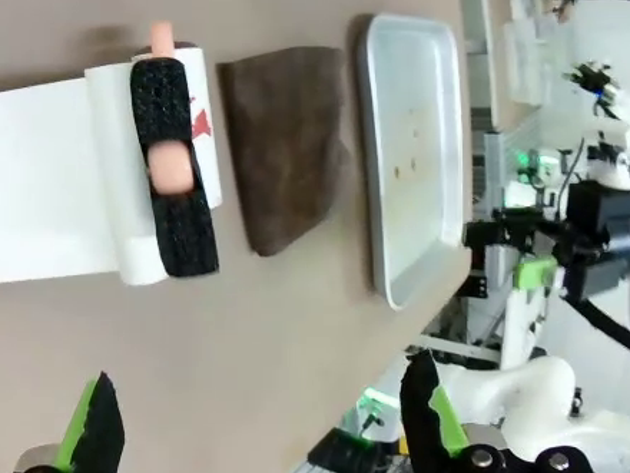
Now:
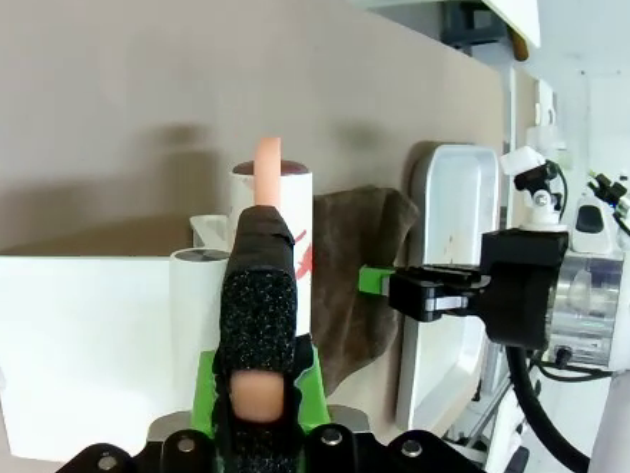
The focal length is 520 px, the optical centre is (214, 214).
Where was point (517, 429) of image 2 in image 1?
[530, 327]
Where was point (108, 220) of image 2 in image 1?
[47, 74]
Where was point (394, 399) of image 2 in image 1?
[370, 270]
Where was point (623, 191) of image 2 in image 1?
[607, 79]
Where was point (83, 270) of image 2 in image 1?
[20, 98]
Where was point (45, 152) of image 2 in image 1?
out of view
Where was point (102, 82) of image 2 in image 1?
out of view
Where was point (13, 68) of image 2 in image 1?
out of view
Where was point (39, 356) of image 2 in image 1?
out of view
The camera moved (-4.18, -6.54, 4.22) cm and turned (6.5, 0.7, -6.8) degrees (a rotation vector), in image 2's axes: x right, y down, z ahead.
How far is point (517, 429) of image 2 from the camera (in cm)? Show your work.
In image 1: (530, 327)
Lens distortion: too large to triangulate
Depth by eye ≈ 209.2 cm
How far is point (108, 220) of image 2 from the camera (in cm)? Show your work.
In image 1: (47, 74)
Lens distortion: too large to triangulate
Depth by eye ≈ 26.2 cm
